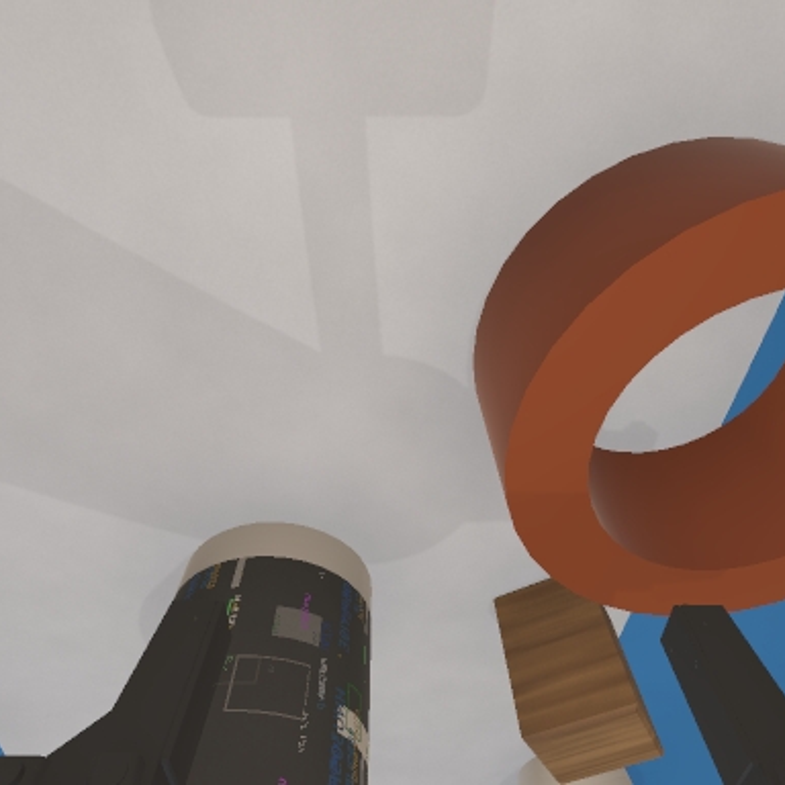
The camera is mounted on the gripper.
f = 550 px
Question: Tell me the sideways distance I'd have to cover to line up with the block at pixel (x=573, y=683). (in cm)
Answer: 4.4 cm right

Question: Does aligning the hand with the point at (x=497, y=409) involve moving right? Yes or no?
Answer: Yes

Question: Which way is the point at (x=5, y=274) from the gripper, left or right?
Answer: Left

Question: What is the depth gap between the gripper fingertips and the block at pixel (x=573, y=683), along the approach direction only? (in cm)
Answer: 3.0 cm

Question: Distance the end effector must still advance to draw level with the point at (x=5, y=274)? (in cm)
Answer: 6.2 cm

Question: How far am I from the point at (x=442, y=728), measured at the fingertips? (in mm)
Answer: 191 mm

